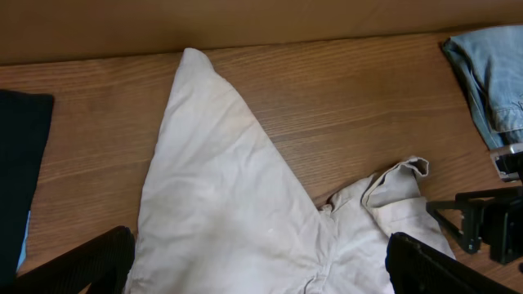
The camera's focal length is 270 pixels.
> gap between jaw tips and the beige cloth at <237, 235>?
A: 6.0 inches
B: 11.7 inches
C: 3.1 inches
D: 23.0 inches
B
> What's the camera depth reading for the black garment at <26, 109>?
A: 22.3 inches
B: 36.5 inches
C: 13.7 inches
C
> Determine if the black garment at <26, 109> is positioned left of the end effector.
A: No
B: Yes
B
